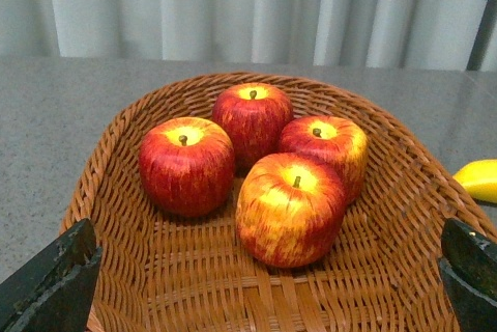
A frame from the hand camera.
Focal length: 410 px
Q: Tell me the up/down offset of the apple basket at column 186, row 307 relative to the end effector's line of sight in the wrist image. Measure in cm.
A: Down 14.0 cm.
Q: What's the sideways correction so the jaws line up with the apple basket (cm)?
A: Left 3.1 cm.
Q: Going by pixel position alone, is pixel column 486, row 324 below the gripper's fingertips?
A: Yes.
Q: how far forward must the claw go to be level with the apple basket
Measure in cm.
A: 8.4 cm.
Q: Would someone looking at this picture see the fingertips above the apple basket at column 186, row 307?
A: Yes.
